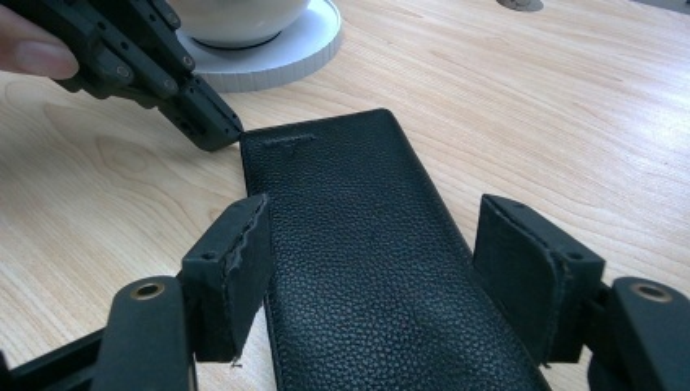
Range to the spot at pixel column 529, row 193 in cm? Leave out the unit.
20.0
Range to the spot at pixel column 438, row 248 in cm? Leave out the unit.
15.3
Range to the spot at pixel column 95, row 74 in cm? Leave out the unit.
15.0
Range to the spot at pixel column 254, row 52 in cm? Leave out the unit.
26.0
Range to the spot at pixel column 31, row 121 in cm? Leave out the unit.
22.1
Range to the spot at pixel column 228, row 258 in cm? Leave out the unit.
6.9
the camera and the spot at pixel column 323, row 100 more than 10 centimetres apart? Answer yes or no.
yes
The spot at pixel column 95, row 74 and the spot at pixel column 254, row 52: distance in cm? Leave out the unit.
12.9
